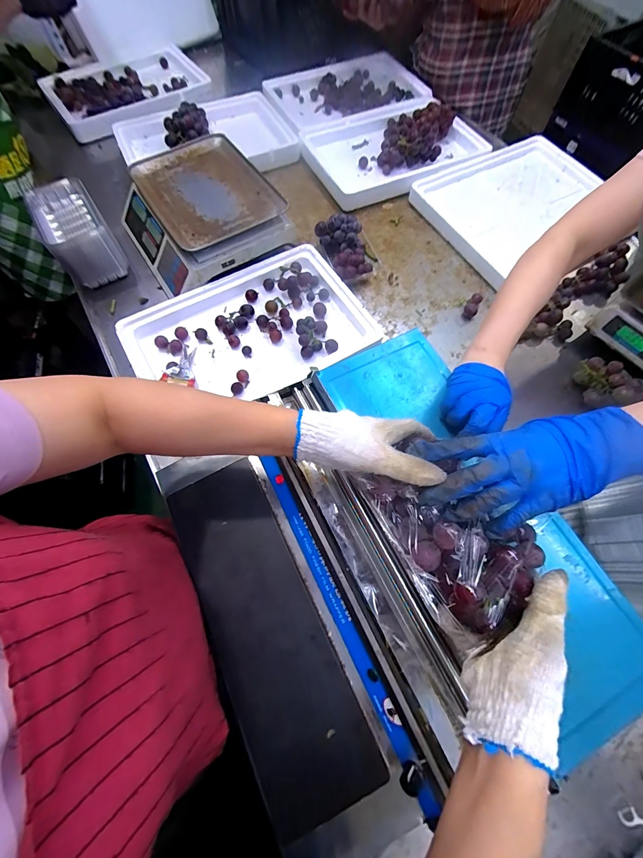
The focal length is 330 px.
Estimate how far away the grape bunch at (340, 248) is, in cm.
75.0
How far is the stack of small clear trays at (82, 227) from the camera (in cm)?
72.4
